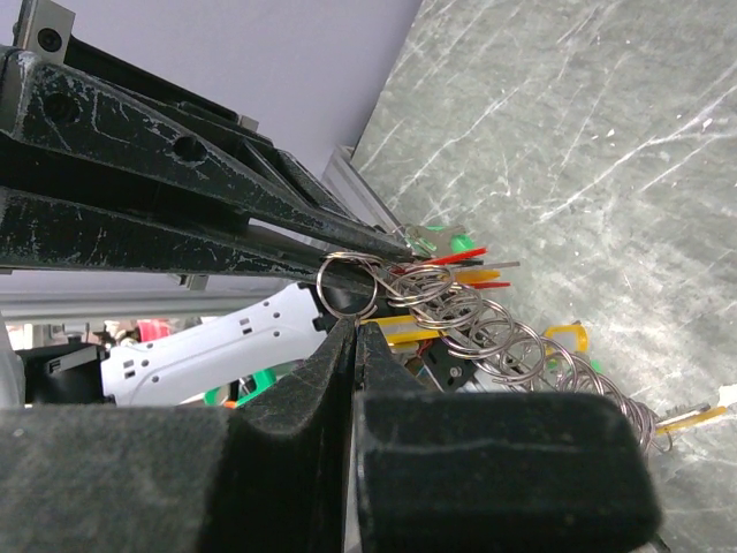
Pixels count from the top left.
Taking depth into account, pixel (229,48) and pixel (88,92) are 47 cm apart.
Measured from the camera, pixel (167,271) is 14 cm away.
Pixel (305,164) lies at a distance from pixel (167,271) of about 56 cm.
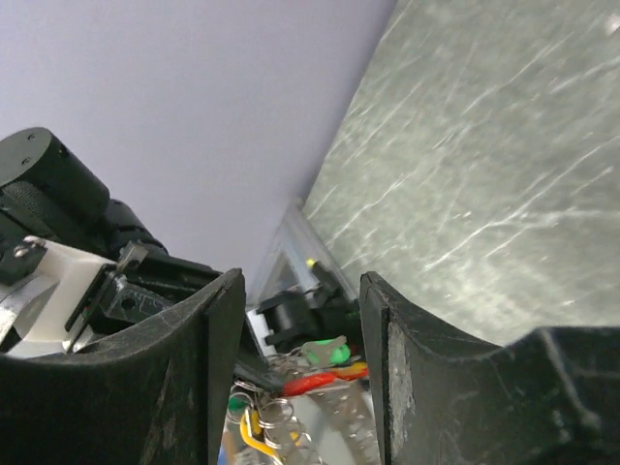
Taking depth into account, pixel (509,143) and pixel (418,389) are 41 cm apart.
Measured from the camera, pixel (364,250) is 60 cm away.
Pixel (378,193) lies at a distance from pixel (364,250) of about 9 cm.
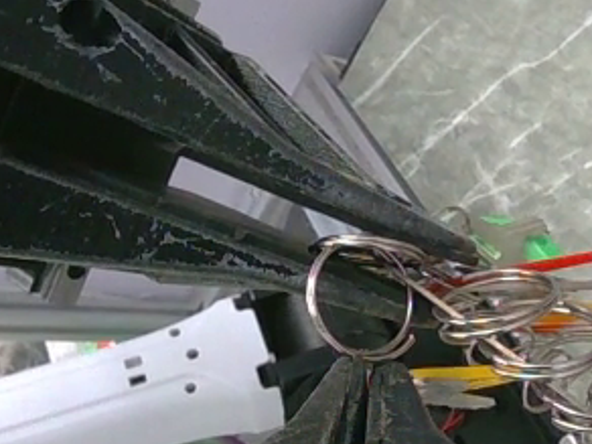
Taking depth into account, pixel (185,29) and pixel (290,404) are 27 cm apart.
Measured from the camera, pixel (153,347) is 42 cm away.
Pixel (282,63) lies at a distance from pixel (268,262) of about 55 cm.
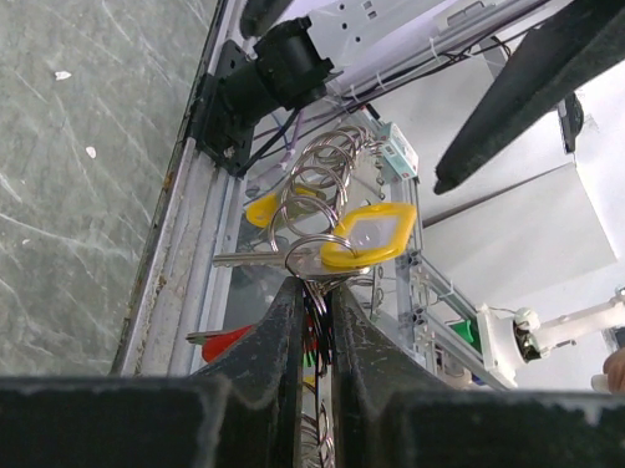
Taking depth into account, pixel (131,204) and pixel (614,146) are 121 cm apart.
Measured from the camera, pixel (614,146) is 120 cm away.
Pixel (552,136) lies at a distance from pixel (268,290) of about 97 cm.
